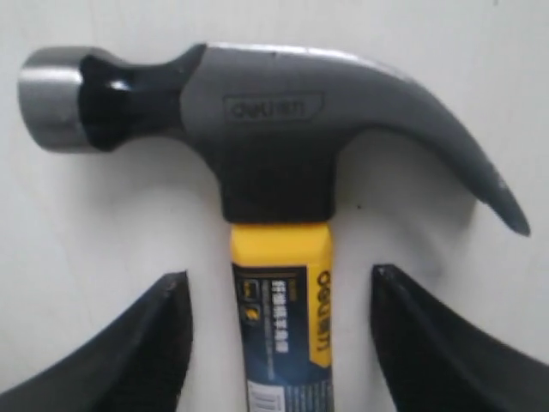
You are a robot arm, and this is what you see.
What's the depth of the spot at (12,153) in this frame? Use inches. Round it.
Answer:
4 in
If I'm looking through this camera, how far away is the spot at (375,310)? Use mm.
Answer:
117 mm
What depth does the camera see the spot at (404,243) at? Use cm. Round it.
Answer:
12 cm
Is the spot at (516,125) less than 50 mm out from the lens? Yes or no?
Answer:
no
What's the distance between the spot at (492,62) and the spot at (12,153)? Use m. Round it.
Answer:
0.12 m
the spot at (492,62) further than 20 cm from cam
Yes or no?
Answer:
no
